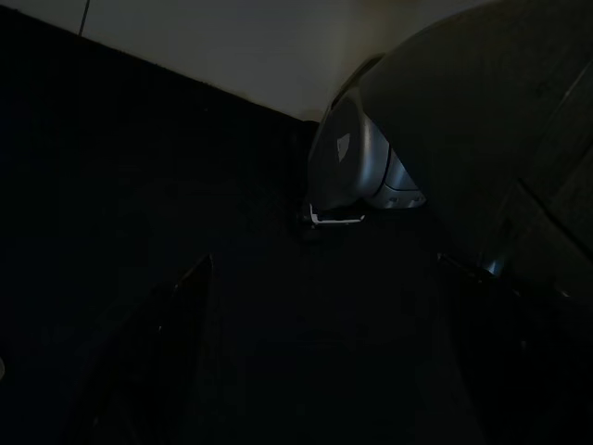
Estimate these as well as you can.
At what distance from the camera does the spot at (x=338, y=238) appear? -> 57.4 cm
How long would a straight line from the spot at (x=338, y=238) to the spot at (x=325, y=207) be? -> 22.5 cm
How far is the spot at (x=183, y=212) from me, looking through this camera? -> 53.9 cm
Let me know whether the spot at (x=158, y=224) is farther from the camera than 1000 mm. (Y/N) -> N
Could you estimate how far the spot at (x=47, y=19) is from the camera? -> 50.1 cm
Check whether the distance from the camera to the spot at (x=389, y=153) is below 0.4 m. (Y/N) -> Y
